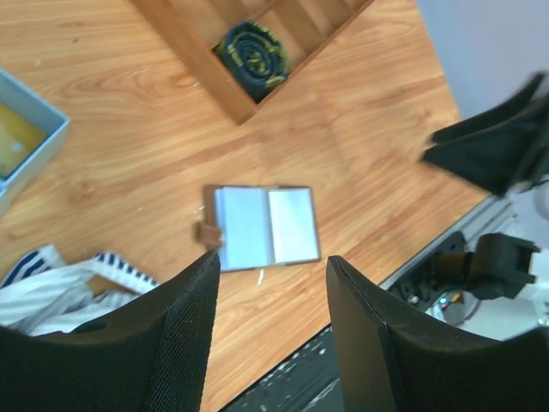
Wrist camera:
Looking through the camera, the page near (291, 201) is about nineteen inches away.
